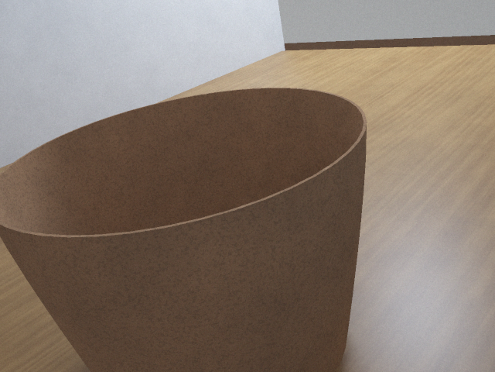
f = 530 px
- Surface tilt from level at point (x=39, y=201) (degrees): 82 deg
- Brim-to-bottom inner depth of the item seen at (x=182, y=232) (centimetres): 15cm
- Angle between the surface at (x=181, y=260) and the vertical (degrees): 6 deg
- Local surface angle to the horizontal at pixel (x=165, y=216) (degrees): 79 deg
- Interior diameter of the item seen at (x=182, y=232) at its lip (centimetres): 24cm
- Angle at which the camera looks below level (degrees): 24 deg
